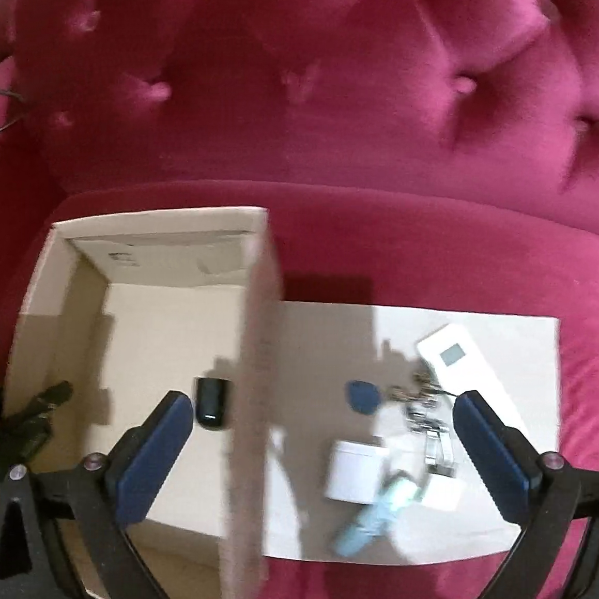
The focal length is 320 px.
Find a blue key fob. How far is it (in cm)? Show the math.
Position in the image: (363, 396)
Edges: (347, 397), (381, 397)
Apparent span = 381 - 347 = 34 px
Real span ≈ 3.0 cm
Distance from the camera = focal length × real span / apparent span = 320 × 3.0 / 34 = 28.2 cm
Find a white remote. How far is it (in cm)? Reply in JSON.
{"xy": [460, 362], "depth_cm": 26.9}
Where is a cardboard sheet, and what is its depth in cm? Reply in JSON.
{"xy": [539, 391], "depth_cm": 26.6}
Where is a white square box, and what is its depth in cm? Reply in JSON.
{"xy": [354, 471], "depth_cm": 22.9}
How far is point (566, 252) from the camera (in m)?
0.34
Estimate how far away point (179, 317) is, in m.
0.30
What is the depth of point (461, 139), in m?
0.32
